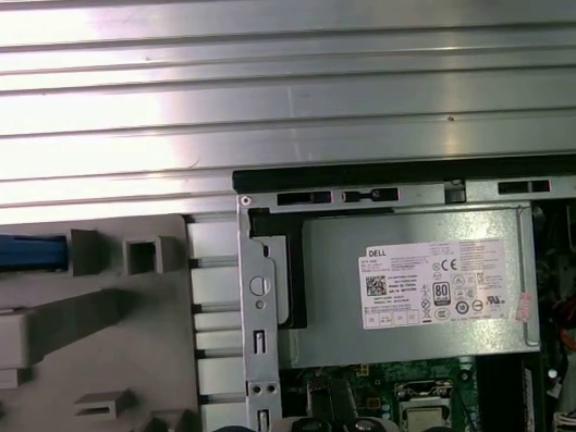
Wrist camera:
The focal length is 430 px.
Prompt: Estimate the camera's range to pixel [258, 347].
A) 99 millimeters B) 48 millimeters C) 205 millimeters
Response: C) 205 millimeters

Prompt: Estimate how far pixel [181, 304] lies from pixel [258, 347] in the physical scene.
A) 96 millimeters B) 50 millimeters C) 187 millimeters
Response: C) 187 millimeters

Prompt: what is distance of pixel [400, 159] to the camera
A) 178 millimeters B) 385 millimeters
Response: B) 385 millimeters

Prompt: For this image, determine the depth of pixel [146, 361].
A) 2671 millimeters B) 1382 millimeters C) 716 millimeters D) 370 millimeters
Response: D) 370 millimeters

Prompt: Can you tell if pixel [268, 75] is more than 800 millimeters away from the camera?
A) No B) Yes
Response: A) No

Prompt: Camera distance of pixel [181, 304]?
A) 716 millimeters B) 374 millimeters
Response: B) 374 millimeters

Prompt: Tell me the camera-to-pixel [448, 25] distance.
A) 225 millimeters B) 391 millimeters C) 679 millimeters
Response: B) 391 millimeters

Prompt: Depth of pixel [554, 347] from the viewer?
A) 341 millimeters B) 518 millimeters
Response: A) 341 millimeters

